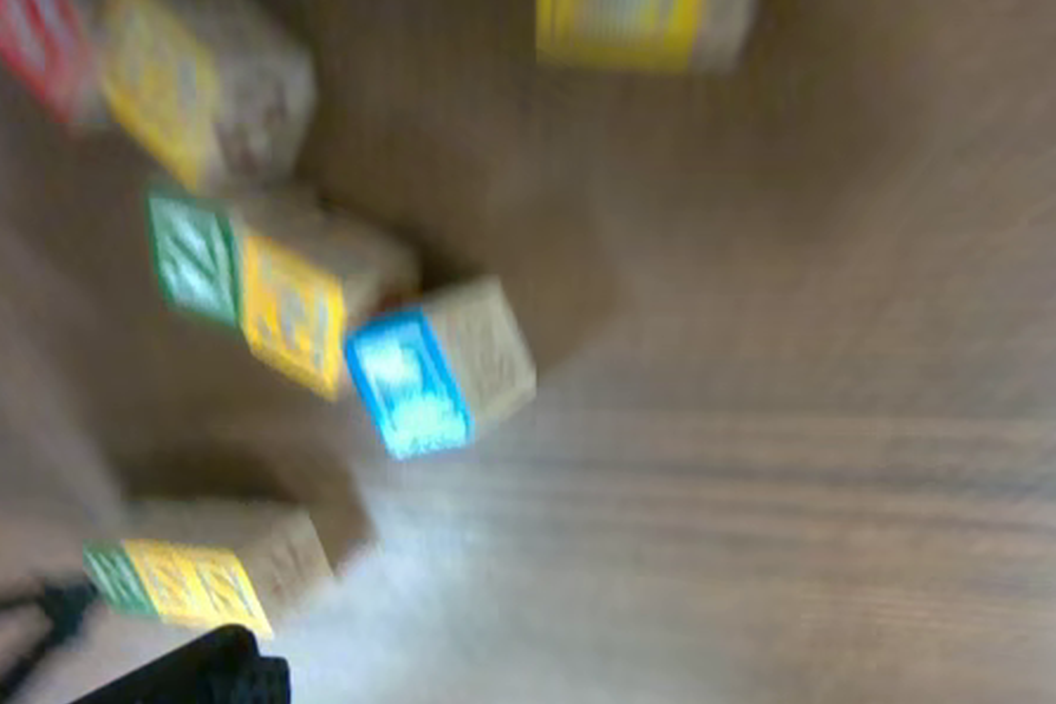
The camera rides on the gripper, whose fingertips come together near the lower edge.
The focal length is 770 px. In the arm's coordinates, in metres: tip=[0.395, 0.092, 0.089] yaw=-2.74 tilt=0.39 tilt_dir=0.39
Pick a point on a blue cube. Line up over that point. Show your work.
Blue cube: pixel (433, 374)
Where the gripper would land: (803, 388)
Error right in the image: about -0.079 m
Error up in the image: about 0.002 m
Image right, in the arm's axes = (cos(yaw), sin(yaw)) = (cos(-2.74), sin(-2.74)) = (-0.920, -0.391)
Image up, in the arm's axes = (-sin(yaw), cos(yaw)) = (0.391, -0.920)
Move = error right * image right + error up * image up = -0.079 * (-0.920, -0.391) + 0.002 * (0.391, -0.920) = (0.073, 0.029) m
New position = tip + move = (0.395, 0.092) + (0.073, 0.029) = (0.468, 0.121) m
Distance to move = sqrt(0.073^2 + 0.029^2) = 0.079 m
Lined up to begin with (within 0.02 m)? 0.079 >= 0.02, so no
